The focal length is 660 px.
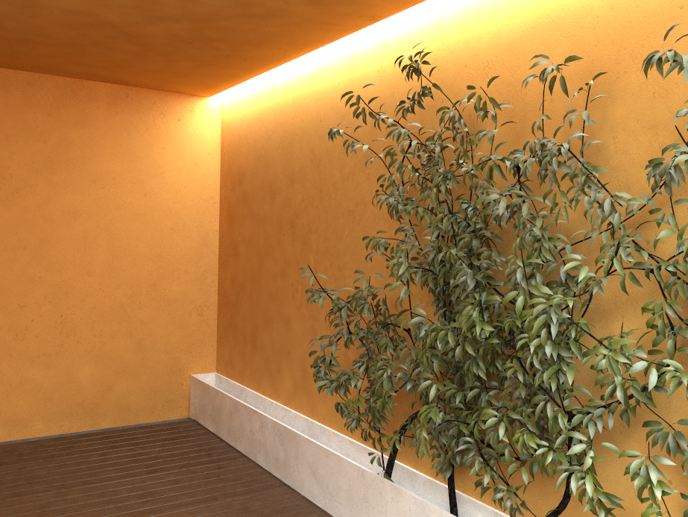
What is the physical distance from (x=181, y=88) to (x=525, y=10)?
3.56 meters

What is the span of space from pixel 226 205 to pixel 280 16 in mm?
2590

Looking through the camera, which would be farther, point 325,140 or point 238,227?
point 238,227

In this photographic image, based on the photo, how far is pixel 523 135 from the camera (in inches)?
123

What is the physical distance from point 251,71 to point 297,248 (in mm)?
1449

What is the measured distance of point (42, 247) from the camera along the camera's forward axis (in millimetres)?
5466

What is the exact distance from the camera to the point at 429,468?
145 inches

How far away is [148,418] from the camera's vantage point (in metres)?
6.00

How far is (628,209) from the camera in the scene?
105 inches

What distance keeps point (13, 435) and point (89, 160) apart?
2344 mm

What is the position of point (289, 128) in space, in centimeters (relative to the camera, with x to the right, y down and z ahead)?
(-42, -100, 510)

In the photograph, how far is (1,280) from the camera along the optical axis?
5310 mm

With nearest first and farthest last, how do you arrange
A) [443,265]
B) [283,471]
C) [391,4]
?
[443,265]
[391,4]
[283,471]

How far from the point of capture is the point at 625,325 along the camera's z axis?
267 centimetres

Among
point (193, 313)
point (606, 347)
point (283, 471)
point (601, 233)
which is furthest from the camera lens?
point (193, 313)

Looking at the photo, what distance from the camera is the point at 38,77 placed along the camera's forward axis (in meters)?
5.39

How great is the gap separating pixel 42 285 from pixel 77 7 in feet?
8.40

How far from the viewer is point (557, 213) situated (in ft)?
8.64

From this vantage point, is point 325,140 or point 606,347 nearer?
point 606,347

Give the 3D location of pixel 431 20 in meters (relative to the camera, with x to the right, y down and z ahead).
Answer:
(0.49, -1.33, 3.69)

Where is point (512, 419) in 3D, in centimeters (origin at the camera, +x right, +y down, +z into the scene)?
(70, 66, 274)

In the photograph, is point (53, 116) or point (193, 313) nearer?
point (53, 116)

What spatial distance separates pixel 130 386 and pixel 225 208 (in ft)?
5.95
